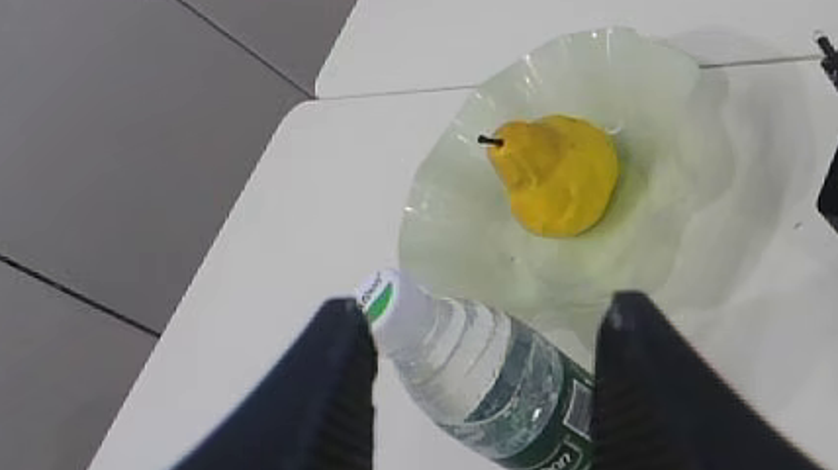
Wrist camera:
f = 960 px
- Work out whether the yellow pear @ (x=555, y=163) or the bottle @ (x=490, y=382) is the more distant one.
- the yellow pear
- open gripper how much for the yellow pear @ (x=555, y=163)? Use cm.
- 7.0 cm
